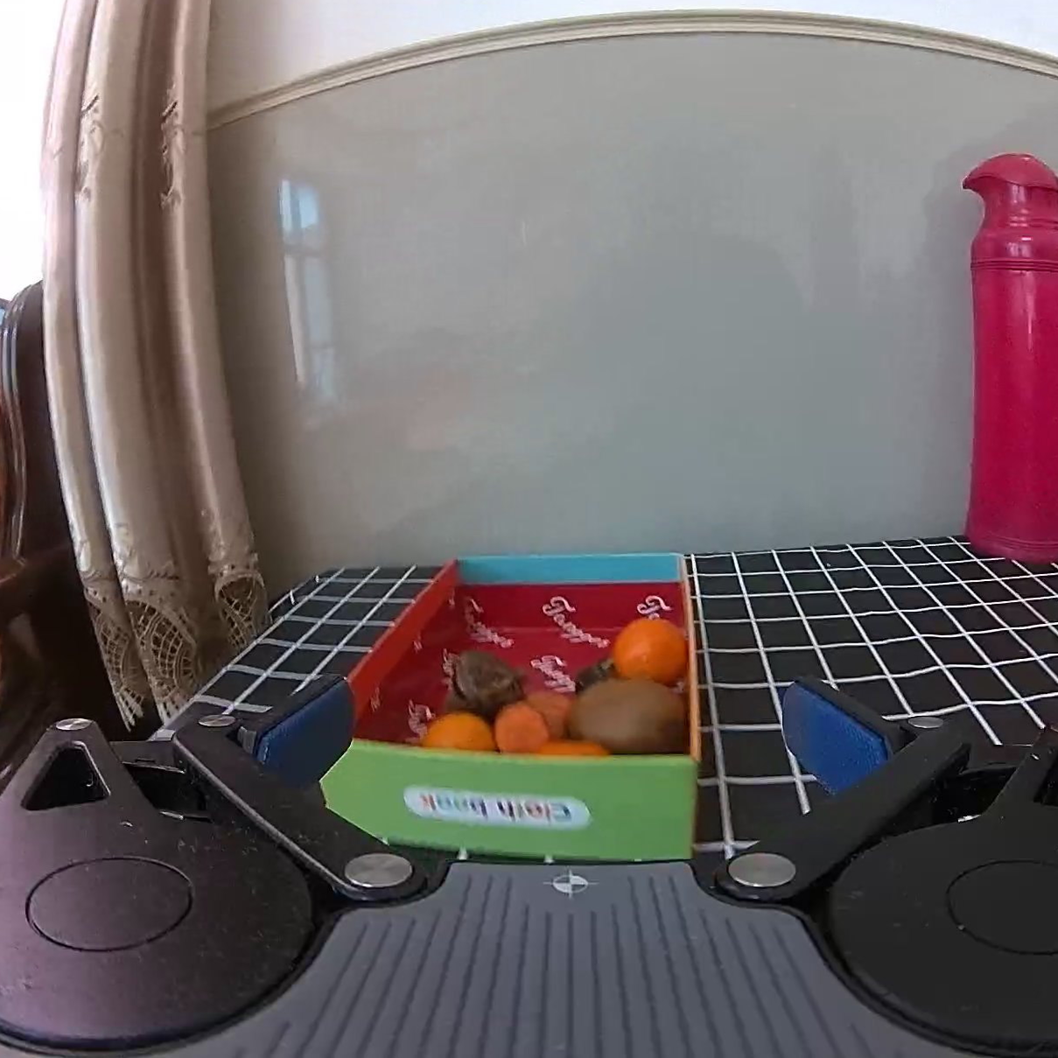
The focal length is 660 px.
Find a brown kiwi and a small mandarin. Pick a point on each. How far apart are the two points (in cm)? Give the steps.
Brown kiwi: at (626, 715), depth ≈ 30.2 cm
Small mandarin: at (459, 732), depth ≈ 30.5 cm
Difference in the image plane ≈ 8.1 cm
Depth difference = 30.5 − 30.2 = 0.3 cm
Straight-line distance = √(difference in the image plane² + depth difference²) = √(8.1² + 0.3²) = 8.1 cm
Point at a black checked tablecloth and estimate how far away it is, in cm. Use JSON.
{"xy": [921, 637], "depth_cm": 42.6}
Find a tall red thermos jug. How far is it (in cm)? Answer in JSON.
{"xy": [1026, 357], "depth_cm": 48.7}
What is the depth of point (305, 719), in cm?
10.7
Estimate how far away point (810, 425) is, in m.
0.630
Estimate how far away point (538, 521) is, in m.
0.688
